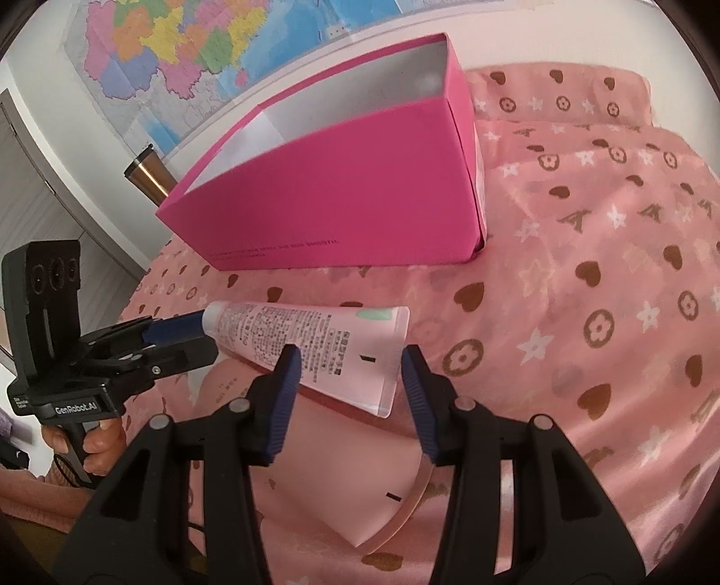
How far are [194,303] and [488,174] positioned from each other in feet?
1.09

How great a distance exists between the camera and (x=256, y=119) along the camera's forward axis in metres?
0.34

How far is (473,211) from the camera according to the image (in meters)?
0.13

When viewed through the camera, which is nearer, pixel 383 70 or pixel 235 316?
pixel 235 316

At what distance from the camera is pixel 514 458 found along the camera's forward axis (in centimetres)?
6.0

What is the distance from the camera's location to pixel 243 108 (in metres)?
0.39

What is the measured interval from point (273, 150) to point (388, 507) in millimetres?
182

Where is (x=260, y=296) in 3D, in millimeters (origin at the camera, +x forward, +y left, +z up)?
(237, 78, -12)

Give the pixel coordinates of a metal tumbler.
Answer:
(149,176)

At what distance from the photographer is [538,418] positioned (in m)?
0.06

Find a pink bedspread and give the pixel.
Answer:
[608,270]

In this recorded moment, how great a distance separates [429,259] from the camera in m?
0.17

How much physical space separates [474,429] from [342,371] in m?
0.07

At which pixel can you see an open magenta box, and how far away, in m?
[360, 194], 0.143 m

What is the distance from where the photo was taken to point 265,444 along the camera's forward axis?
0.07 meters

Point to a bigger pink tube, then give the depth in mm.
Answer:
(351, 473), 107 mm

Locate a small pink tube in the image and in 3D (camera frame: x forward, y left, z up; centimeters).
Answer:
[315, 342], at (13.4, 1.7, -2.9)

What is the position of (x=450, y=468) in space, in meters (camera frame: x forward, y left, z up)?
(0.093, -0.043, -0.079)

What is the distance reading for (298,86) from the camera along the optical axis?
0.30m

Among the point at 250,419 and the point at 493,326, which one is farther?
the point at 493,326

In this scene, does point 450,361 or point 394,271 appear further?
point 394,271

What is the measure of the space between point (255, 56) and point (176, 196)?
262 millimetres
